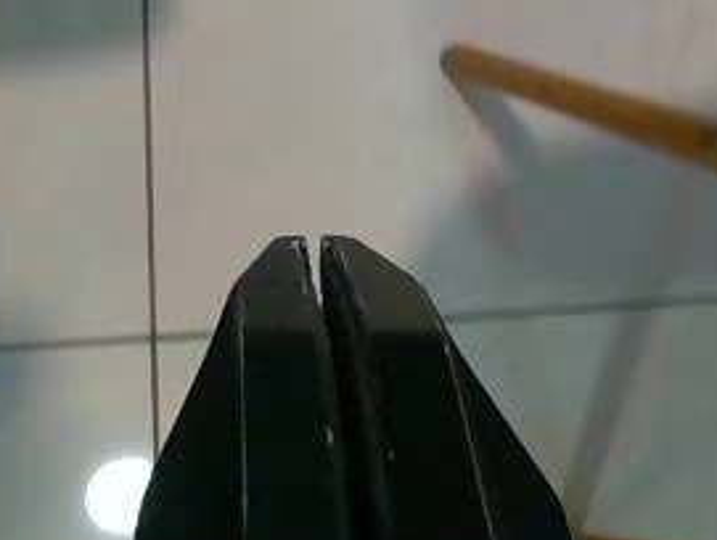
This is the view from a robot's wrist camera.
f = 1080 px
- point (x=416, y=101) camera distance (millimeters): 719
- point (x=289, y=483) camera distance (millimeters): 75
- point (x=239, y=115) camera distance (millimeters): 681
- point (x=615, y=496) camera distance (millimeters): 851
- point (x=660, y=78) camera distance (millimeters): 790
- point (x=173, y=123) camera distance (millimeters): 668
